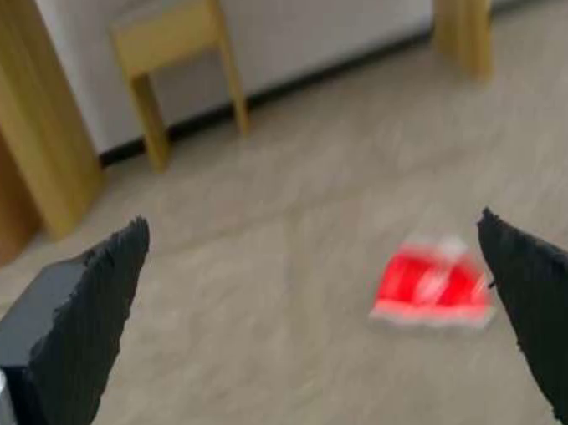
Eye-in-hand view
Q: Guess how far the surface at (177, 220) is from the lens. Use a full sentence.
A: Relative to the camera, the surface at (177, 220) sits at a depth of 112.6cm.
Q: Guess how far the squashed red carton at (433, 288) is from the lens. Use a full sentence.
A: Relative to the camera, the squashed red carton at (433, 288) sits at a depth of 60.1cm.
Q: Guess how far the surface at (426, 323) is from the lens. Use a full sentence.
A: Relative to the camera, the surface at (426, 323) sits at a depth of 58.8cm.
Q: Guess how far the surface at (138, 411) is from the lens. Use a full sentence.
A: Relative to the camera, the surface at (138, 411) sits at a depth of 66.1cm.
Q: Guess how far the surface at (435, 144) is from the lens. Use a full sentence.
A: Relative to the camera, the surface at (435, 144) sits at a depth of 97.5cm.
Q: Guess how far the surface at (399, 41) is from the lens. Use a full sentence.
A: Relative to the camera, the surface at (399, 41) sits at a depth of 154.0cm.
